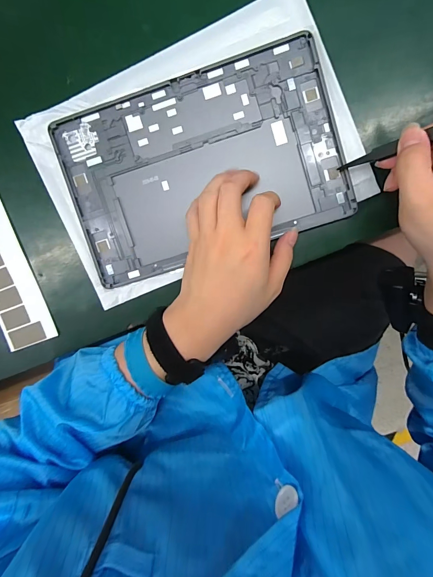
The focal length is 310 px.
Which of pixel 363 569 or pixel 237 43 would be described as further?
pixel 237 43

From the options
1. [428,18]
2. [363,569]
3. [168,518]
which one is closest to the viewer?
[363,569]

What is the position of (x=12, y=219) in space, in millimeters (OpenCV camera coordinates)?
(-207, -71, 310)

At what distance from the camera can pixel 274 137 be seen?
278mm

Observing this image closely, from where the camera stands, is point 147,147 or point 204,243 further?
point 147,147

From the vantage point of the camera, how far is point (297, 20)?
25.6cm

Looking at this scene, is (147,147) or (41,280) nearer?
(147,147)

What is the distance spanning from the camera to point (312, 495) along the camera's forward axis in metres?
0.203

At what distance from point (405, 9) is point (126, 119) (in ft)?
0.882

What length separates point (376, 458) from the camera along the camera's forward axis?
0.241m

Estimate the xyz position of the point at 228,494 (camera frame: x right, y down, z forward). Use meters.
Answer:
(0.008, 0.145, 0.231)

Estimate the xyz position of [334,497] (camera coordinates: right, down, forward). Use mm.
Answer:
(70, 124, 195)

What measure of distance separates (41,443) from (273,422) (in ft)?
0.650

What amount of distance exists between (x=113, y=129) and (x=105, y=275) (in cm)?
14.1

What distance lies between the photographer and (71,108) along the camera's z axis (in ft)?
0.937

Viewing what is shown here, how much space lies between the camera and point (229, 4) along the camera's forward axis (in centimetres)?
26.3

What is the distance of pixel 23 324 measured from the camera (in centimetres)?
33.6

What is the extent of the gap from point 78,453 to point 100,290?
5.78 inches

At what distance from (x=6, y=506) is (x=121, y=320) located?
16.4 cm

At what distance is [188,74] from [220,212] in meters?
0.138

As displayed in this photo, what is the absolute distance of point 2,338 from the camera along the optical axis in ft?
1.113

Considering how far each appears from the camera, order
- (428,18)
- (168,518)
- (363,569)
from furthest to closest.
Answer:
(428,18), (168,518), (363,569)

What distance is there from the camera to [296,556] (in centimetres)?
18.8
